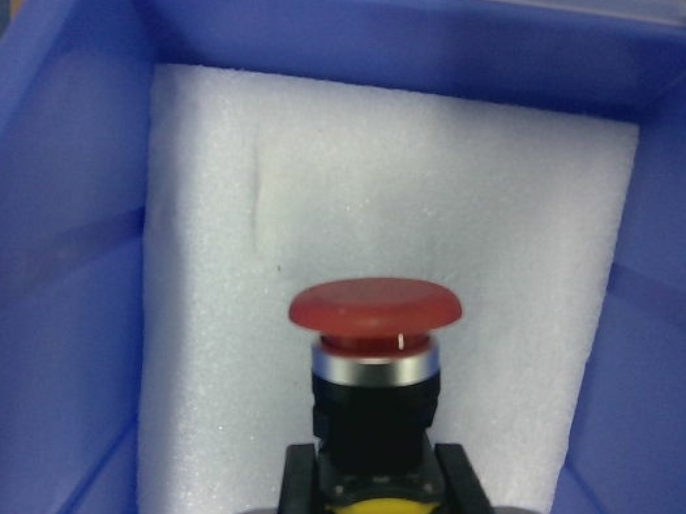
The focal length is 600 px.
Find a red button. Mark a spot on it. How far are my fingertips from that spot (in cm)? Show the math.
Where the fingertips would meet: at (373, 484), depth ≈ 16.0 cm
Red button: at (376, 308), depth ≈ 13.9 cm
Forward = object depth − fingertip depth = 13.9 − 16.0 = -2.1 cm
Right of the fingertips ≈ -0.1 cm
Down from the fingertips ≈ -4.8 cm
Total distance = √(forward² + right² + down²) = √((-2.1)² + (-0.1)² + (-4.8)²) = 5.2 cm
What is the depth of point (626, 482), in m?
0.20
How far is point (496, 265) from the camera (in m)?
0.22
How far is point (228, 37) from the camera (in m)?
0.20
